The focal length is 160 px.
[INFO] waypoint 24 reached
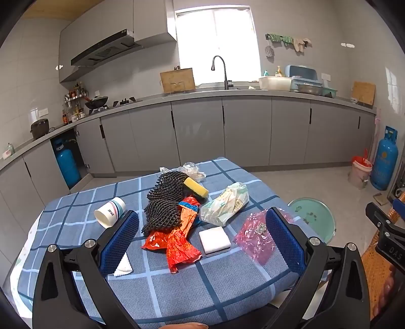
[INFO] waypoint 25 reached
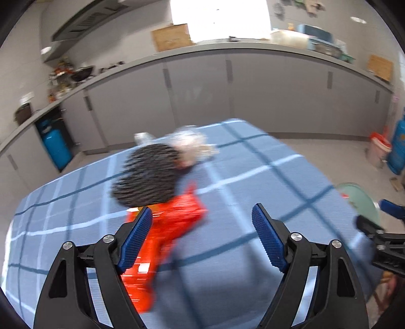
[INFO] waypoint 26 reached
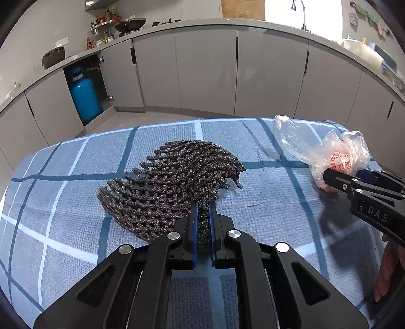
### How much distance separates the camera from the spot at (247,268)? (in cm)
about 5.1cm

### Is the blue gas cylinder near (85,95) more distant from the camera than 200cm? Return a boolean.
false

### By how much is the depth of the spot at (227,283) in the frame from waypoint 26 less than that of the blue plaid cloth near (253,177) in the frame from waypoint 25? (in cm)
16.9cm

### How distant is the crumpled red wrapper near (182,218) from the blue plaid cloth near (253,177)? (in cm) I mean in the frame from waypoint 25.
about 14.7cm

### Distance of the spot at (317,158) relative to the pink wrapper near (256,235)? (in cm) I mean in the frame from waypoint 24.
about 153.2cm

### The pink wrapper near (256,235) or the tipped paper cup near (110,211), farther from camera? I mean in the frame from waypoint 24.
the tipped paper cup

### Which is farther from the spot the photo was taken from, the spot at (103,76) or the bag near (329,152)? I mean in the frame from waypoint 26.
the spot at (103,76)

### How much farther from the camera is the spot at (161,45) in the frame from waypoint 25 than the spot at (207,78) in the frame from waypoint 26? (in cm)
15.4cm

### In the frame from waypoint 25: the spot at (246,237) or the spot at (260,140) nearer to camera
the spot at (246,237)

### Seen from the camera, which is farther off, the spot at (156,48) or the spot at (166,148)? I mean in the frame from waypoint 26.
the spot at (156,48)

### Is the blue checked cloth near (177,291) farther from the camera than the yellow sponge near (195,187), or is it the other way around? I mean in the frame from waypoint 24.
the yellow sponge

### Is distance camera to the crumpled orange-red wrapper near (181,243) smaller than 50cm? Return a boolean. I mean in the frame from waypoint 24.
true

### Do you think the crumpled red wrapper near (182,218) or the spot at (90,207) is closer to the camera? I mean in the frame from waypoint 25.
the crumpled red wrapper near (182,218)

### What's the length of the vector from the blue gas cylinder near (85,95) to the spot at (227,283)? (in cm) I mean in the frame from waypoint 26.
about 172.4cm

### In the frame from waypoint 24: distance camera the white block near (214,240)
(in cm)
about 30.3cm

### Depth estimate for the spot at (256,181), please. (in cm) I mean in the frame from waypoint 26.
about 16.1cm

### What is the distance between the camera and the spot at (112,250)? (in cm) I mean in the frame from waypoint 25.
about 6.3cm

